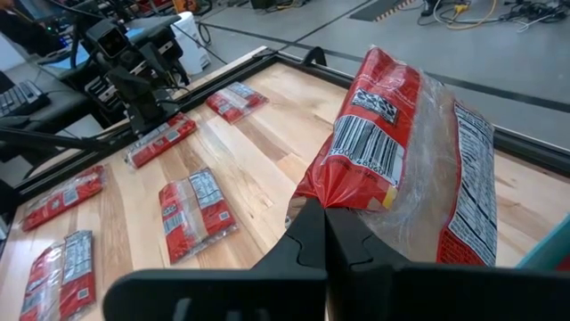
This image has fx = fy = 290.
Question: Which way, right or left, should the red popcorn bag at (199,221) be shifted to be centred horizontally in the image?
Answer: right

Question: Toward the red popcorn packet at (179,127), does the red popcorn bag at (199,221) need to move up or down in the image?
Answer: up

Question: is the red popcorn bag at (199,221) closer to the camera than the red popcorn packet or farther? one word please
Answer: closer

